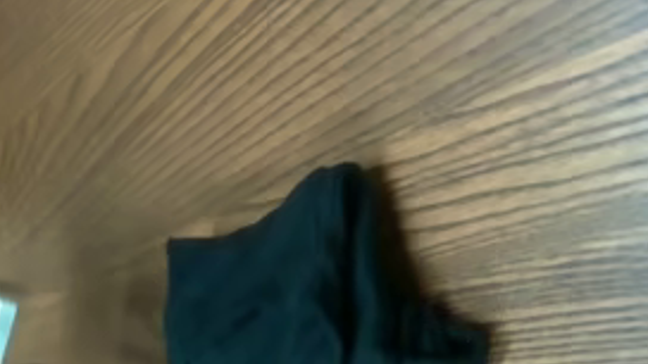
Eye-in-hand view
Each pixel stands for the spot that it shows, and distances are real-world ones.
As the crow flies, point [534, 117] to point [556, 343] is 9.2 cm.
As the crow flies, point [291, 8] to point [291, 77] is 3.3 cm.
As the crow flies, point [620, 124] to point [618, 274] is 5.6 cm.
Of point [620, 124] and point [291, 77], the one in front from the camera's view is point [620, 124].
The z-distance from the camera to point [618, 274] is 29.9 cm.
